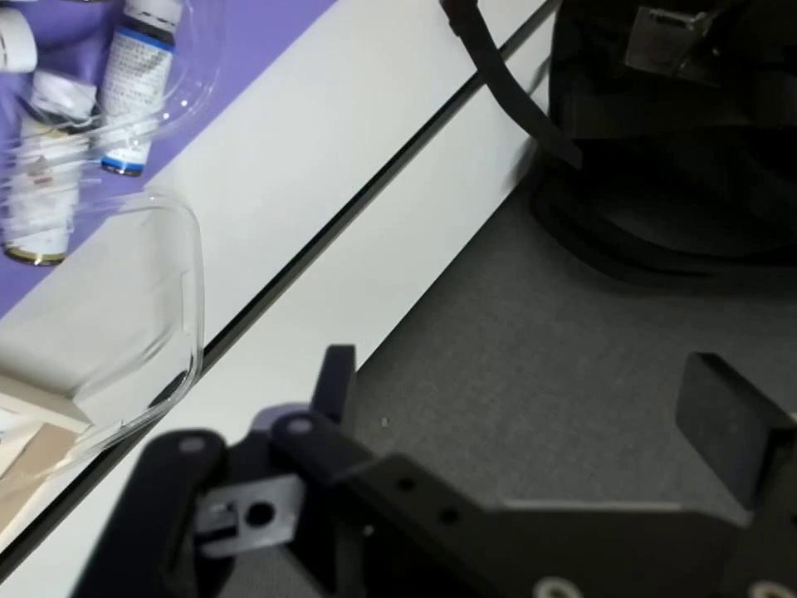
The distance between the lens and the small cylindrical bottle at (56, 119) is nine inches.
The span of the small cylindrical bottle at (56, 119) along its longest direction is three inches.
